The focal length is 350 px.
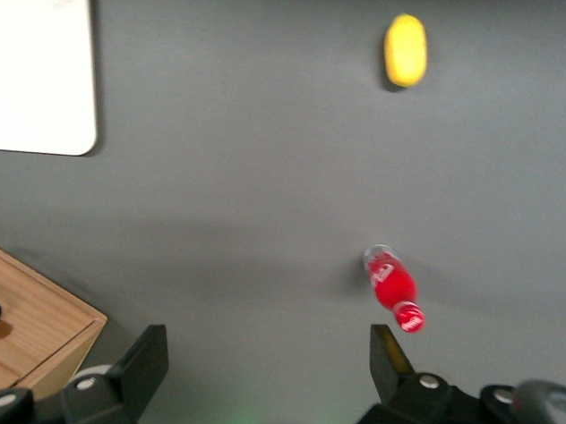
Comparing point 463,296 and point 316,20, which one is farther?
point 463,296

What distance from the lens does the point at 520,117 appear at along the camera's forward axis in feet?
1.57

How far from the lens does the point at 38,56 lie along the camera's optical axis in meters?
0.50

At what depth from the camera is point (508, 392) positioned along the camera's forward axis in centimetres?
8.8

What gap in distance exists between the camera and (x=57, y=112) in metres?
0.52

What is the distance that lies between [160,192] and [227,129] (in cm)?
14.4

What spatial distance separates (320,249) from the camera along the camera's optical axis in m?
0.54

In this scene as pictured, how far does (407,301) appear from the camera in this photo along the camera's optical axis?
38.4 cm

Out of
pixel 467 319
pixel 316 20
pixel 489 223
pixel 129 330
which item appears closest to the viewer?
pixel 316 20

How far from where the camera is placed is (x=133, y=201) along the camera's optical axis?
54.1 centimetres

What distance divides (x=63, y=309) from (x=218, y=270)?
25.1 cm

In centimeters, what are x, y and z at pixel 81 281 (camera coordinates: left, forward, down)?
(33.8, 57.9, 11.7)

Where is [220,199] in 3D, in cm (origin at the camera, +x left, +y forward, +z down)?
(9.5, 53.1, -1.9)

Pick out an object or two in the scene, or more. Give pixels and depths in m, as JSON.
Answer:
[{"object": "cabinet", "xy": [36, 325], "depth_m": 0.492}]

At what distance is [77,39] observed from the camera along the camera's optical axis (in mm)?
490

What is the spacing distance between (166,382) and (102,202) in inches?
13.24

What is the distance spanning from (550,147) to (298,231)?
0.38 metres

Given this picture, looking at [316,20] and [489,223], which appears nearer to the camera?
[316,20]
